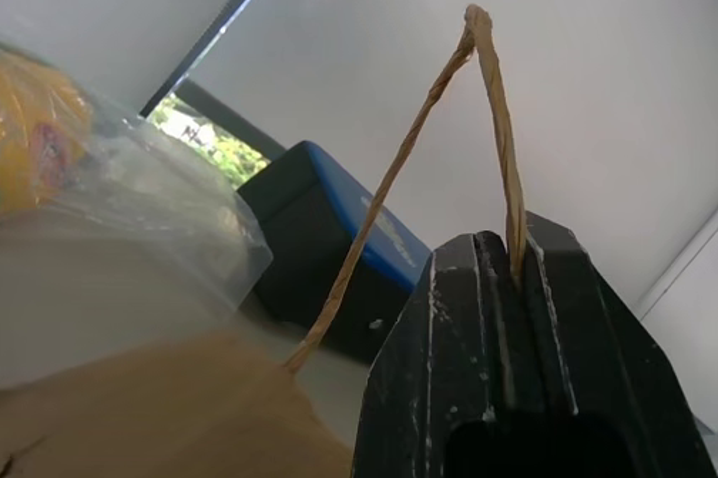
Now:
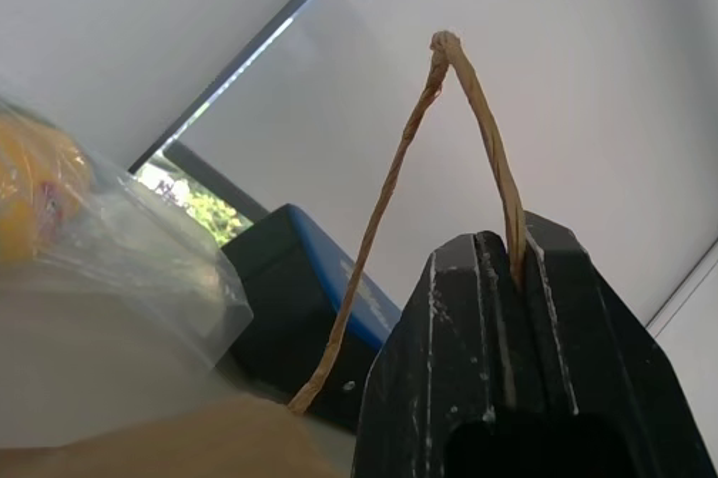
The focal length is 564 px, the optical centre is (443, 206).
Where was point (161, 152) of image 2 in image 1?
[173, 93]
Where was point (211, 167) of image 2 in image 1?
[224, 106]
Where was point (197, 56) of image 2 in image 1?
out of view
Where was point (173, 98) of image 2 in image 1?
[178, 35]
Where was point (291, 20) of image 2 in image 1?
out of view
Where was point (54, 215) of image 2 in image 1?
[55, 159]
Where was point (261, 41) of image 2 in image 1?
out of view
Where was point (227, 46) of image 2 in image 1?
out of view
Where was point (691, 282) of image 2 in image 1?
out of view
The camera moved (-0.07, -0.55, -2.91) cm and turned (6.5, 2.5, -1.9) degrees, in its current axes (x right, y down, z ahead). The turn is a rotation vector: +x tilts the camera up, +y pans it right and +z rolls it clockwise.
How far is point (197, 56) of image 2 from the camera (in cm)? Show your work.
Match in image 1: out of view, so can't triangulate
Depth ≈ 70.9 cm
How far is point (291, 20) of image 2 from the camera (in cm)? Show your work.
Match in image 1: out of view, so can't triangulate
Depth ≈ 77.7 cm
